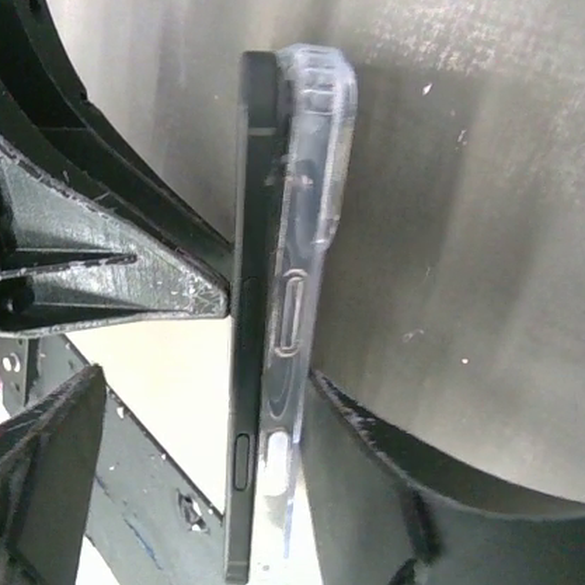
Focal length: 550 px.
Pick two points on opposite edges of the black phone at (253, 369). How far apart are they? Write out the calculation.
True span: about 14.5 cm
Edge pixels: (245, 583), (265, 52)
Span in pixels = sqrt((265 - 245)^2 + (583 - 52)^2) = 531 px
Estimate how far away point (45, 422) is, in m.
0.10
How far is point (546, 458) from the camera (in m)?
0.14
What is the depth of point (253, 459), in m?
0.15
